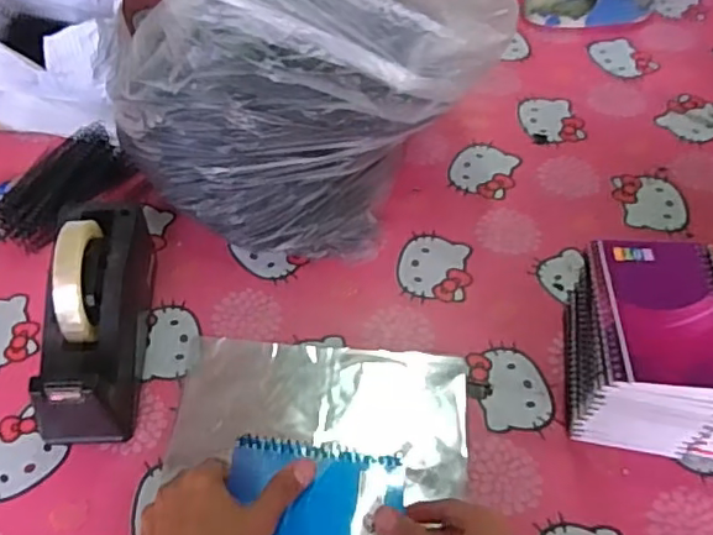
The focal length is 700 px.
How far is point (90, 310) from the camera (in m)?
0.591
